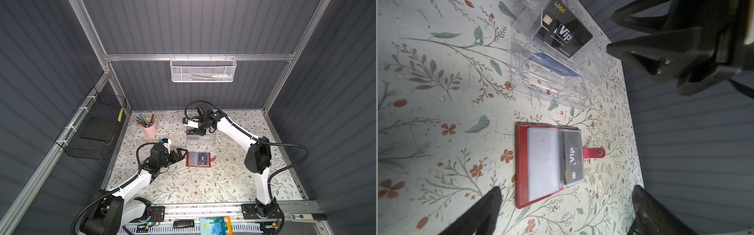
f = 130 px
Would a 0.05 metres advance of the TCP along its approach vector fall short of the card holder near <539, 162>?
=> yes
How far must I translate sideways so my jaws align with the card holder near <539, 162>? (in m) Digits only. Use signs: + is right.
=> -0.04
